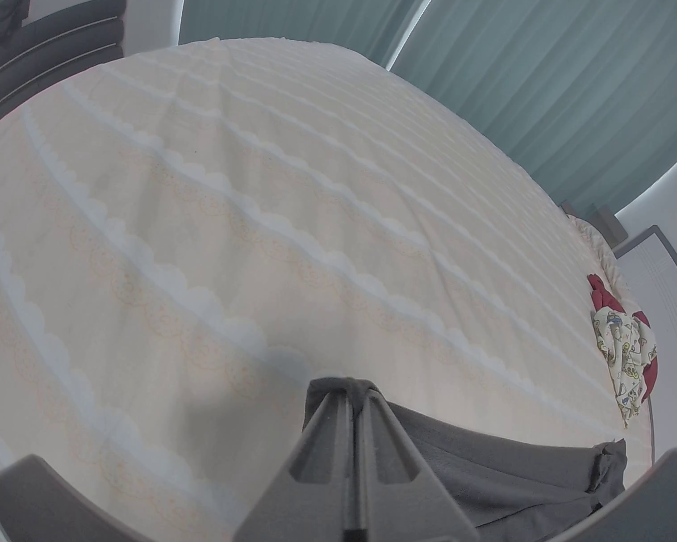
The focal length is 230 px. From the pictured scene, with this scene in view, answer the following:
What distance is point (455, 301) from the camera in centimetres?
20.1

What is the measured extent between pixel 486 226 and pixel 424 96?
2.566 feet

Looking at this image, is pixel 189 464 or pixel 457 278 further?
pixel 457 278

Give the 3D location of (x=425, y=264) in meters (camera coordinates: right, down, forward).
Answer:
(0.082, -0.006, 0.210)

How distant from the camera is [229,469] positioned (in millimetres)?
83

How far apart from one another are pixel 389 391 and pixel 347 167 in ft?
0.722

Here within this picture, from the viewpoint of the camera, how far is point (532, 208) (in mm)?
545

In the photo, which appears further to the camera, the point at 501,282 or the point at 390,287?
the point at 501,282

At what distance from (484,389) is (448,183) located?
11.89 inches

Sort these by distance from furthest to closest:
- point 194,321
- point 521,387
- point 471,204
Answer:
point 471,204
point 521,387
point 194,321

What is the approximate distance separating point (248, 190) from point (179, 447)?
17.4 centimetres

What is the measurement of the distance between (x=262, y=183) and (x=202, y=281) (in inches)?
3.92

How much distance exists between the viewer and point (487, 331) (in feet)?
0.650

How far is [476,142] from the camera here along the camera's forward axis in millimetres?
656

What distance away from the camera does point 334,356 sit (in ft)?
0.441

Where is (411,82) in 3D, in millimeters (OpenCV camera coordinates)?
(388, -1034, 1019)

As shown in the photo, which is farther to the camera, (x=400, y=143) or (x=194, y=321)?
(x=400, y=143)

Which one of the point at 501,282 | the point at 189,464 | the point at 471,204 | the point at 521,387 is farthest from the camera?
the point at 471,204

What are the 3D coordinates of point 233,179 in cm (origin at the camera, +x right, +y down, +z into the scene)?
(-8.6, -7.4, 17.5)

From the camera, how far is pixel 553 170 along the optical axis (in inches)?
40.13

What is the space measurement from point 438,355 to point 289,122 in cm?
29.7

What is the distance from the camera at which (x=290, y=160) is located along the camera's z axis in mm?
214

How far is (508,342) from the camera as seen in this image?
203 mm
